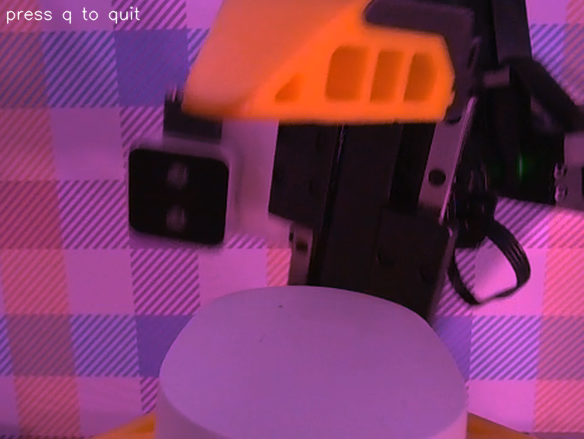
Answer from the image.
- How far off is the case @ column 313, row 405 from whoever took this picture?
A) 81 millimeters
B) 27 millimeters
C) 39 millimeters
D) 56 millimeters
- D)
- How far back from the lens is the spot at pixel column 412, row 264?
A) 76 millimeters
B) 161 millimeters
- B)
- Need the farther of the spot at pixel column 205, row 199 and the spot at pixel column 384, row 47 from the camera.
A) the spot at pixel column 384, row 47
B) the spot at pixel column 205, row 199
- B)
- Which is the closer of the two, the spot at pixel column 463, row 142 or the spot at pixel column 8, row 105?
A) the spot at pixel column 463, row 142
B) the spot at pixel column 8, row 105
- A)
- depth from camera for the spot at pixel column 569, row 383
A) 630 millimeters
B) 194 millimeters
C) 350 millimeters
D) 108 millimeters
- A)
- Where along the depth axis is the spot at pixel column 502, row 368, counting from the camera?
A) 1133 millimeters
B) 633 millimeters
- B)
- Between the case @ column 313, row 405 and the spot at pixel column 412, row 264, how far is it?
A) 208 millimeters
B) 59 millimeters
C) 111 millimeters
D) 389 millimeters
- C)
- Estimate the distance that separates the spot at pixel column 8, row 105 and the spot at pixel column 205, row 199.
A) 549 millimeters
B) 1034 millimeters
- A)
